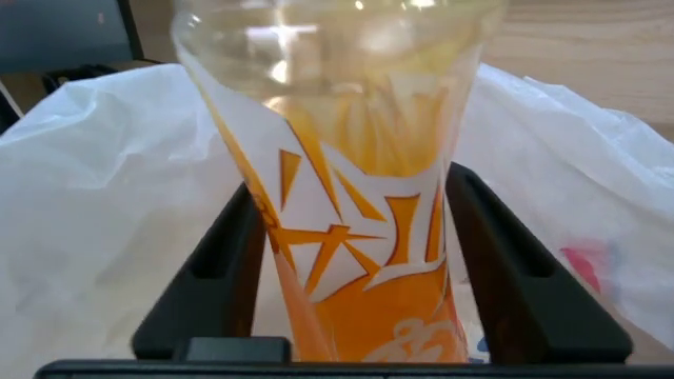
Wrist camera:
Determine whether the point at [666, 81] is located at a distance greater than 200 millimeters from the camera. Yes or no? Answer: Yes.
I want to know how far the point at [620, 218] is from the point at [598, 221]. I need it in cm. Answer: Around 0.8 centimeters.
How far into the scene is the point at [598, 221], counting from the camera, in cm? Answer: Around 14.6 centimeters.
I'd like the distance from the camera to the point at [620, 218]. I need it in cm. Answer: Around 14.0 centimeters.
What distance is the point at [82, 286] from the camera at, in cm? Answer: Around 11.9 centimeters.
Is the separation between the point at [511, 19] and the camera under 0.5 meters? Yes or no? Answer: Yes.
